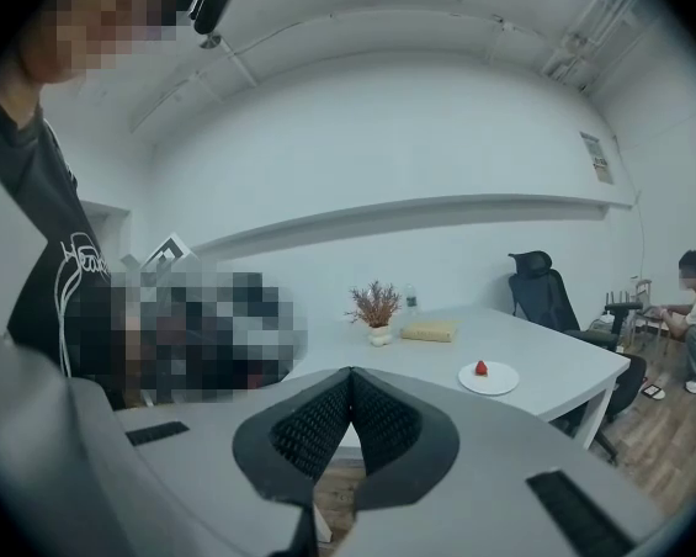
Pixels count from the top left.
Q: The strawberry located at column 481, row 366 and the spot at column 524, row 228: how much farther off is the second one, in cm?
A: 64.0 cm
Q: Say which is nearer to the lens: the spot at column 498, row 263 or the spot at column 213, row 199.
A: the spot at column 498, row 263
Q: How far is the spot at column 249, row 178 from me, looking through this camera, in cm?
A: 119.4 cm
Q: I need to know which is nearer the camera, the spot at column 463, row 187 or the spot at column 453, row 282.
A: the spot at column 463, row 187
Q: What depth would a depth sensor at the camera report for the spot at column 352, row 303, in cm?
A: 124.8 cm
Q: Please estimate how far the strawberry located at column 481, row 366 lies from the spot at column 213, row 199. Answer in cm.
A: 187.8 cm
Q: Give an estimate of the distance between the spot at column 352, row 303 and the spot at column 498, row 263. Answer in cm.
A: 106.4 cm
